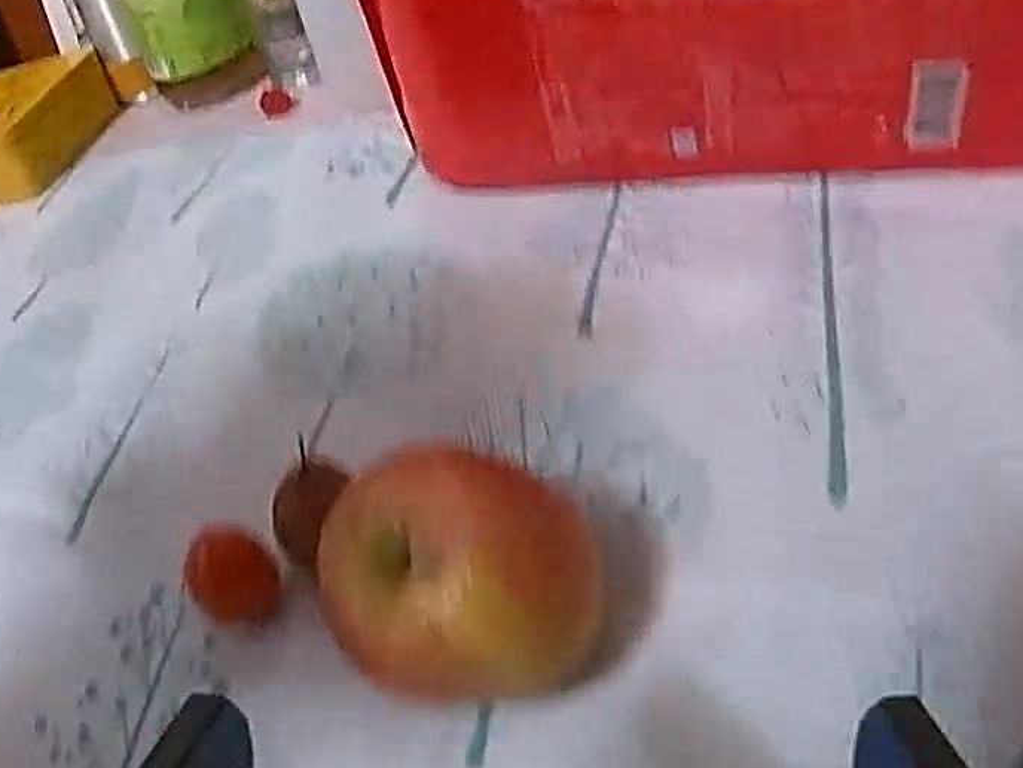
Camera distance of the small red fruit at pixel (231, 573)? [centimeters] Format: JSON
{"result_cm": 24.1}
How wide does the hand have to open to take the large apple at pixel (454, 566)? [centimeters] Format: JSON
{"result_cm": 6.7}
